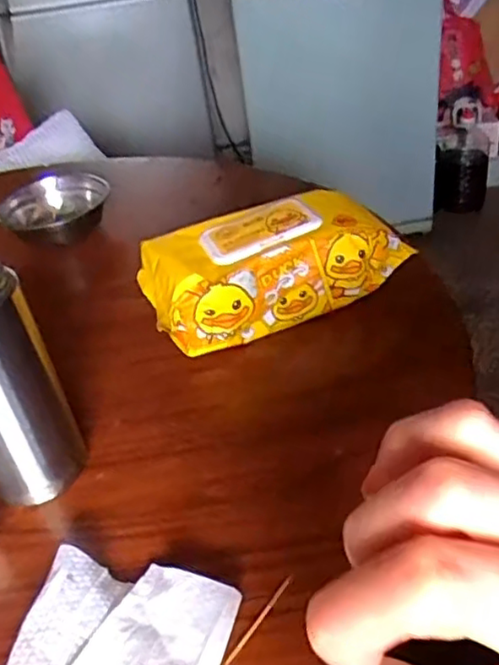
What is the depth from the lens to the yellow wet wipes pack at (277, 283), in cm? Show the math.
Edge pixels: (157, 328), (408, 244)
Actual size across the view ≈ 22.9 cm
Apparent size = √((408 - 157)² + (328 - 244)²) = 265 px
Focal length ≈ 660 px
Depth = focal length · actual size / apparent size = 660 · 22.9 / 265 = 57.0 cm
